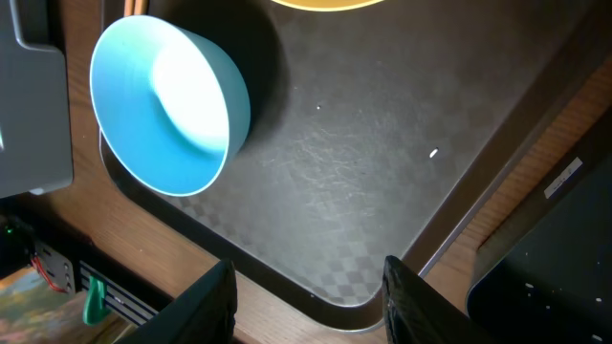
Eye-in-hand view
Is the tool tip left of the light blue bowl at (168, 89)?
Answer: No
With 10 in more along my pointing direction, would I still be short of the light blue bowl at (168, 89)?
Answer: No
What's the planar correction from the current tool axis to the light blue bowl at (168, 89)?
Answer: Left by 4.4 in and up by 1.1 in
